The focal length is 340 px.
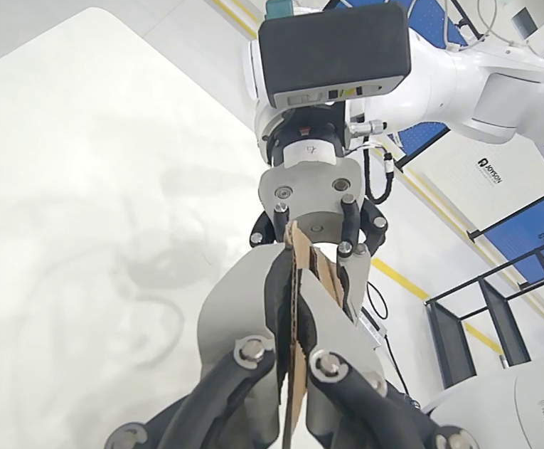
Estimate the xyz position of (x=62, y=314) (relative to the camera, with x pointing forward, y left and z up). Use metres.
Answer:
(0.285, 0.177, -0.076)

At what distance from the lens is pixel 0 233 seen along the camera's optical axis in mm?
292

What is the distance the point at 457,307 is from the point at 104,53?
8.456 ft

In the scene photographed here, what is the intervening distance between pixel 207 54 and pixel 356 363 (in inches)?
92.65

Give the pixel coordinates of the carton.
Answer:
(297, 355)

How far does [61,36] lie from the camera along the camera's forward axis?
1.563 feet

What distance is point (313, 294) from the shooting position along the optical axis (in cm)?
11.3

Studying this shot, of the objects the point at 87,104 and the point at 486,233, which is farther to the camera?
the point at 486,233

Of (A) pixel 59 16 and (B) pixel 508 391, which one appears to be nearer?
(B) pixel 508 391

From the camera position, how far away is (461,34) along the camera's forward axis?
275.8cm

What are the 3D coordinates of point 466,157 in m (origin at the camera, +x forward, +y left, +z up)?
(3.296, -1.898, 0.661)

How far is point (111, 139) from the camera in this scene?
17.12 inches

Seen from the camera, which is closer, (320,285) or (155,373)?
(320,285)

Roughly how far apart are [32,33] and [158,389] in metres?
1.538

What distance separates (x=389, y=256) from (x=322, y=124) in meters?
2.141

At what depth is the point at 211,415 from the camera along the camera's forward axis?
0.071m

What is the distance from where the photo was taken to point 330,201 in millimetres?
226

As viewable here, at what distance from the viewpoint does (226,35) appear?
2.511 metres
